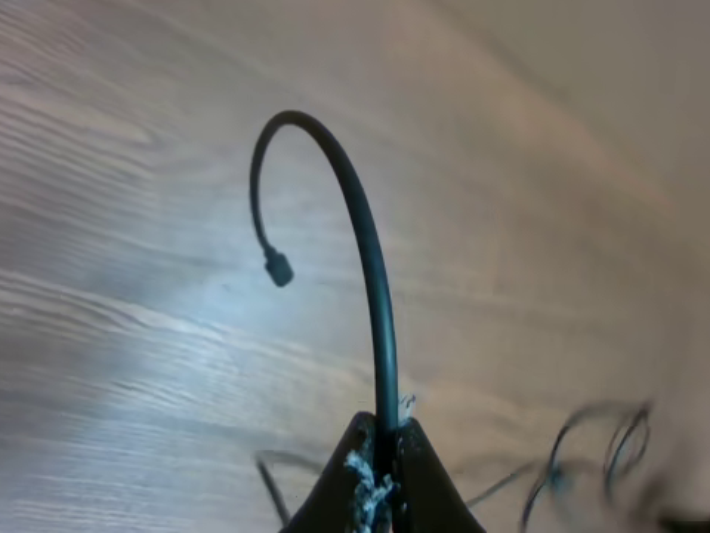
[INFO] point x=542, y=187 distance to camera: 55 centimeters
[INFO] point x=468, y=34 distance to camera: 52 centimeters
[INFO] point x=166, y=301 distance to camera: 36 centimeters
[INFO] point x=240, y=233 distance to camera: 39 centimeters
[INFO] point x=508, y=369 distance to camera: 51 centimeters
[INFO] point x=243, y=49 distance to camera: 40 centimeters
